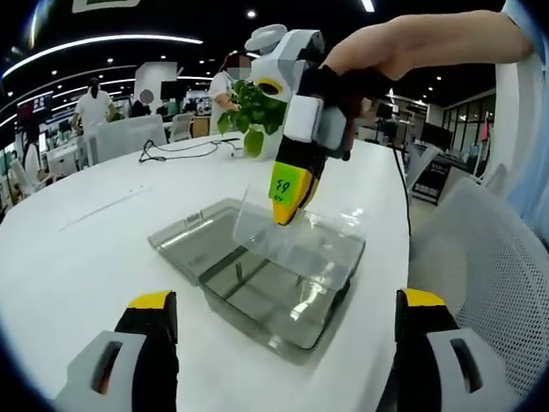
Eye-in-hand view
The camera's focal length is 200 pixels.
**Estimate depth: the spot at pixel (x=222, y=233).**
Roughly 25.8 centimeters.

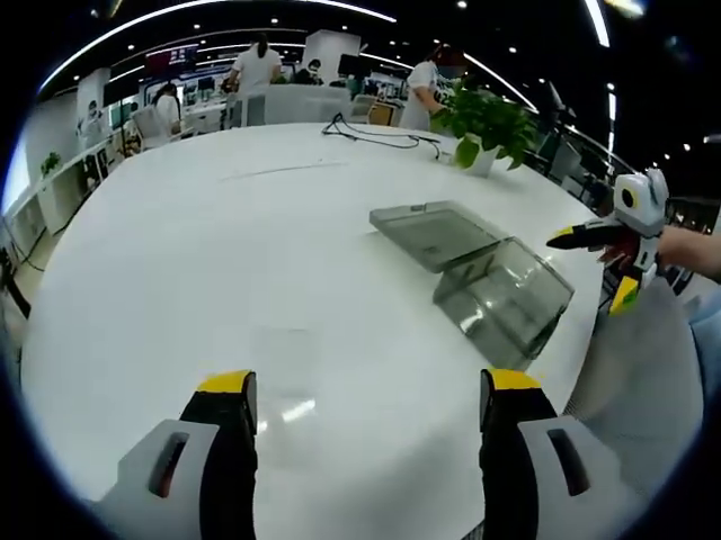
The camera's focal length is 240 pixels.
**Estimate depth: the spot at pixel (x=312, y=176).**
Roughly 41.1 centimeters.

